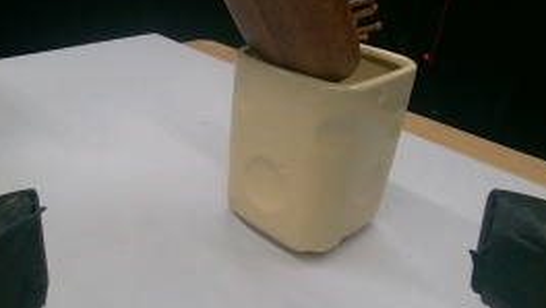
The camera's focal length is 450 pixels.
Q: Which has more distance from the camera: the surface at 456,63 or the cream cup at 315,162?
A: the surface at 456,63
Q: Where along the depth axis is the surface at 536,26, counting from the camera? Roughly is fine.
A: 148 centimeters
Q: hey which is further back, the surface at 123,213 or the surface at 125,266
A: the surface at 123,213
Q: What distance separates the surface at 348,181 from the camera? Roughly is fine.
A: 25 centimeters
